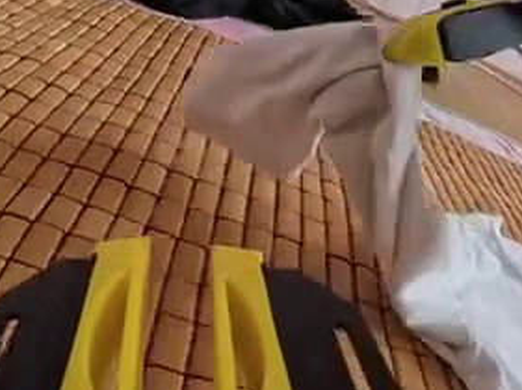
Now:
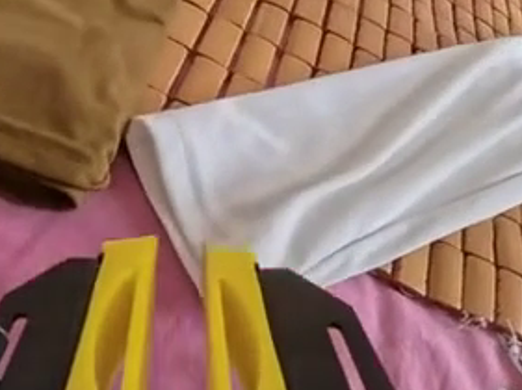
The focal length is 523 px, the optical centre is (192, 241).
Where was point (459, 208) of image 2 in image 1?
out of view
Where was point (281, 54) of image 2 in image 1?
out of view
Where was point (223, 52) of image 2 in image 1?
out of view
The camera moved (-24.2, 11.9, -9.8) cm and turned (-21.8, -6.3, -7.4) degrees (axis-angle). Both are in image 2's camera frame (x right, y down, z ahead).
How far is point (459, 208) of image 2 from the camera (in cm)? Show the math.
Same point in image 1: out of view, so can't triangulate
Estimated depth: about 38.0 cm
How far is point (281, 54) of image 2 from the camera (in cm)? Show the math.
Same point in image 1: out of view, so can't triangulate
Estimated depth: about 40.7 cm
